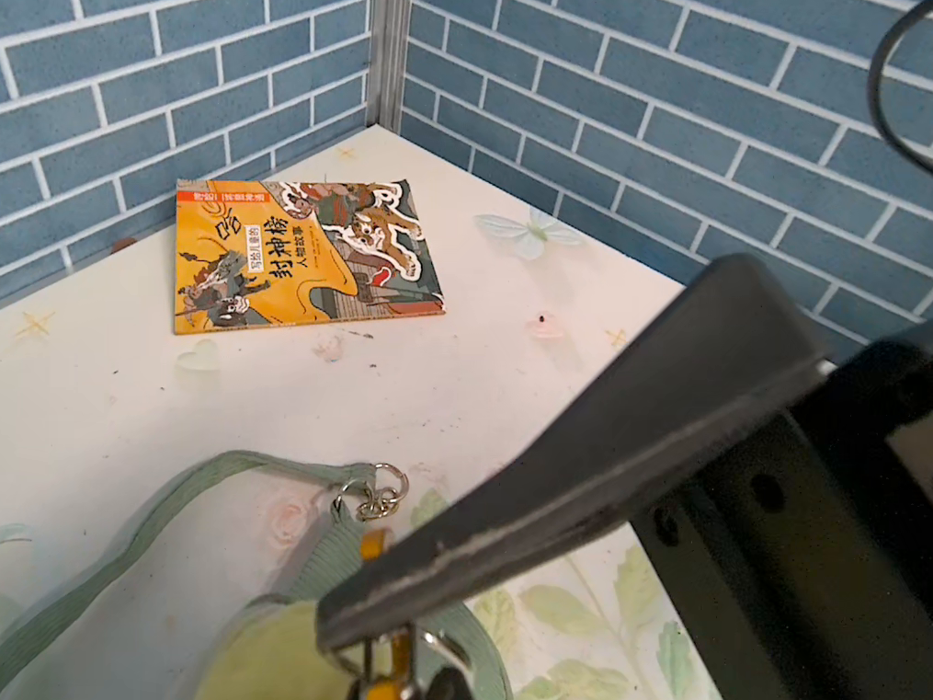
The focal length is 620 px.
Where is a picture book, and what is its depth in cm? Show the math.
Pixel: (290, 253)
Endpoints: (177, 257), (429, 256)
Size in pixels = √((429 − 177)² + (257 − 256)²) = 252 px
Real size ≈ 22.2 cm
Distance = focal length × real size ÷ size in pixels = 620 × 22.2 ÷ 252 = 54.6 cm
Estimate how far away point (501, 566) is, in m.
0.088
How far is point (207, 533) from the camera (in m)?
0.382
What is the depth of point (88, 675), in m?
0.324
